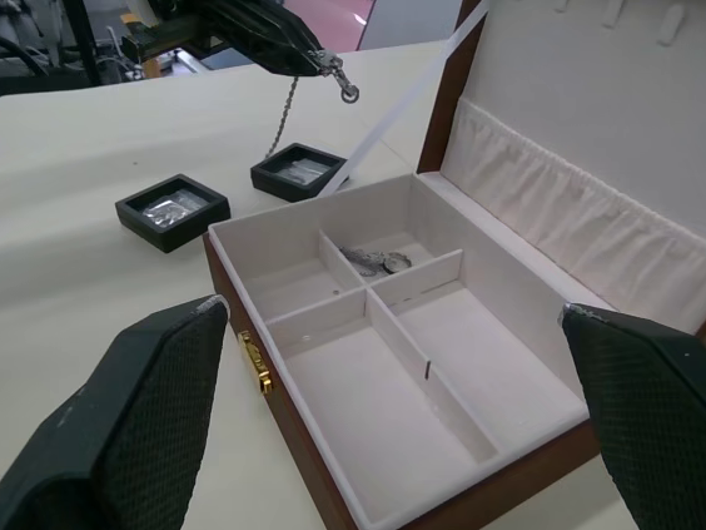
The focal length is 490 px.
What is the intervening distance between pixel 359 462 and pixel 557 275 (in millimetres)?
161

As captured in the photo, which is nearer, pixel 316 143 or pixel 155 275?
pixel 155 275

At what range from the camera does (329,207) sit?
35.6 cm

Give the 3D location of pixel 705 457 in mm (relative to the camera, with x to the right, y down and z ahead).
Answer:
(46, 25, 62)

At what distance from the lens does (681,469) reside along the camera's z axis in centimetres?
6.6

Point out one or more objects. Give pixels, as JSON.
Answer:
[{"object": "thin chain", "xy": [287, 109]}]

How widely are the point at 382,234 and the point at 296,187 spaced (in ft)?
0.333

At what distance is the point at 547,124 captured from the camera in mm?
301

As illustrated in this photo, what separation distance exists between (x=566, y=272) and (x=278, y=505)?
21.1 centimetres

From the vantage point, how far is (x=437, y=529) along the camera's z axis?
0.648 feet

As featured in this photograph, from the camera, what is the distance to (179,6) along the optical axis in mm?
288

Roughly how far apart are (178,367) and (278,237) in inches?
10.88

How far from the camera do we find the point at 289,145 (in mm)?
495

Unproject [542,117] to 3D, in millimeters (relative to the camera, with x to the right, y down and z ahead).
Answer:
(118, -92, 303)

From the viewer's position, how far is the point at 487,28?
331 millimetres

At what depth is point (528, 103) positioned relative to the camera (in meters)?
0.311

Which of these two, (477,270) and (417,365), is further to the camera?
(477,270)

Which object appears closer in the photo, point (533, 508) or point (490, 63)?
point (533, 508)
